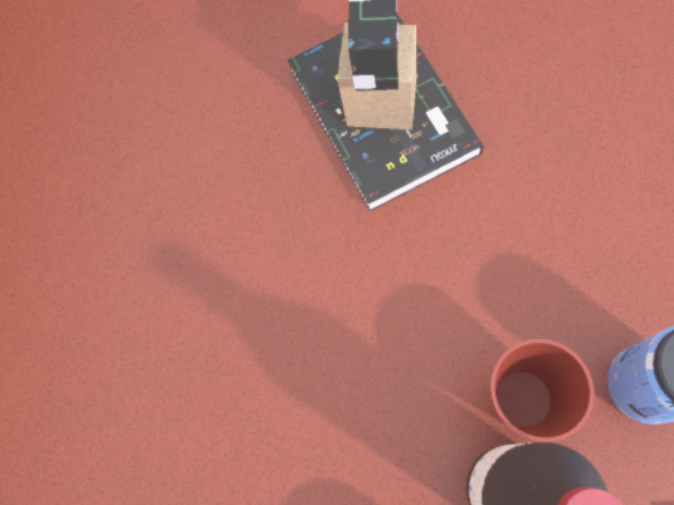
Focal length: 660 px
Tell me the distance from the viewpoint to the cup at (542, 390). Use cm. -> 59.9
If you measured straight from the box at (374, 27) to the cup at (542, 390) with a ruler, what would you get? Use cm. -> 35.6
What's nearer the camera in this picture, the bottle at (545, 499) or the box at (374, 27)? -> bottle
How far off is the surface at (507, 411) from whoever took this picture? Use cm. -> 59.8
